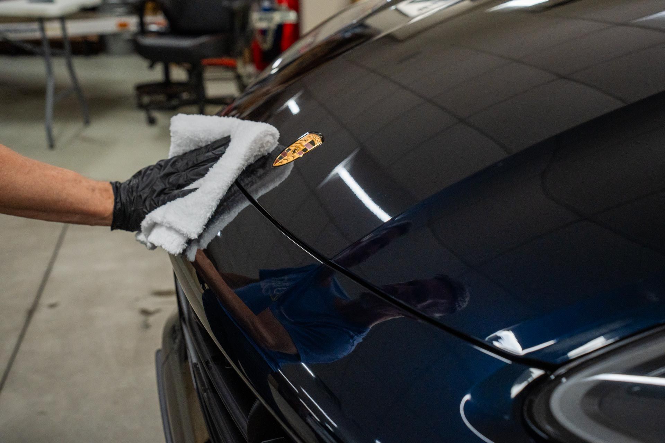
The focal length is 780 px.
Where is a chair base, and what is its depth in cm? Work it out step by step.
Pixel: (175, 95)
Edges: (137, 98), (234, 96)
Apparent span = √((234 - 137)² + (98 - 96)²) = 97 px
Actual span ≈ 53.7 cm
Distance from the camera = focal length · actual span / apparent span = 780 · 53.7 / 97 = 431.8 cm
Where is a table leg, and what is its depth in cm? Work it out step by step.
Pixel: (48, 83)
Edges: (42, 18), (52, 147)
Apparent span = √((52 - 42)² + (147 - 18)²) = 129 px
Actual span ≈ 61.1 cm
Distance from the camera = focal length · actual span / apparent span = 780 · 61.1 / 129 = 369.4 cm
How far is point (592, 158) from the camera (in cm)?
105.9
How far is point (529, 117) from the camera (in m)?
1.143
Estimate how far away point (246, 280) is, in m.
1.135
